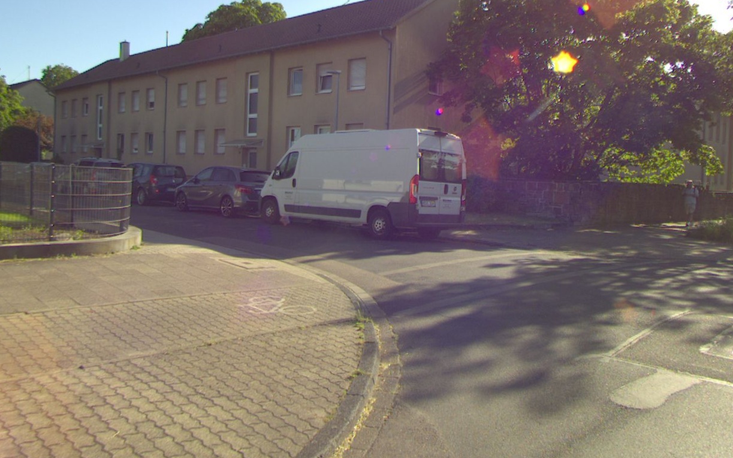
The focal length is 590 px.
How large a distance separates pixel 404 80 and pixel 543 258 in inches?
602

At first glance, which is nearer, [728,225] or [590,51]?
[728,225]

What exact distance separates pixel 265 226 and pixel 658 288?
9.65m

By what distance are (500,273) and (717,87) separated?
649 inches

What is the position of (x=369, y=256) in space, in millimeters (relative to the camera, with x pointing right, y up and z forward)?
(41, -471, 10579)

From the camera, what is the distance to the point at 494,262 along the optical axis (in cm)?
1028

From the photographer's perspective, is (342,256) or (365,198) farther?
(365,198)

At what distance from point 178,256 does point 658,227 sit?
16560 mm

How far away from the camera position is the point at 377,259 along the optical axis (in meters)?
10.2

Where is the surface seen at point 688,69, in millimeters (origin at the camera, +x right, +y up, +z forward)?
(12651, 6061, 23954)

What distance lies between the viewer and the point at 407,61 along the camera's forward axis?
24608 mm

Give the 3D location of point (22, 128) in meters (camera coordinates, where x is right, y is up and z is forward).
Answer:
(-26.70, 7.43, 44.10)

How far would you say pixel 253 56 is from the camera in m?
29.8

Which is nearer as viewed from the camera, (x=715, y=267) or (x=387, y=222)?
(x=715, y=267)

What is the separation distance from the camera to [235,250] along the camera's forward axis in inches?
413

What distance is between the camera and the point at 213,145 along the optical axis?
32718mm

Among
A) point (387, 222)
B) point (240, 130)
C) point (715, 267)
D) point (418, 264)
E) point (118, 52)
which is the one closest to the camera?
point (418, 264)

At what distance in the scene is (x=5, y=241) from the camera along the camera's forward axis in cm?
871

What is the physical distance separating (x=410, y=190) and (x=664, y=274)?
16.9 ft

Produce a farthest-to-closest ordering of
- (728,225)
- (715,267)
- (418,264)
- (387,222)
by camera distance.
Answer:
(728,225), (387,222), (715,267), (418,264)

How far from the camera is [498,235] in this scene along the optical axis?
15012 millimetres

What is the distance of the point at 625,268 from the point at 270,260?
18.9ft

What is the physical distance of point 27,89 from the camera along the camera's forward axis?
62.4 metres
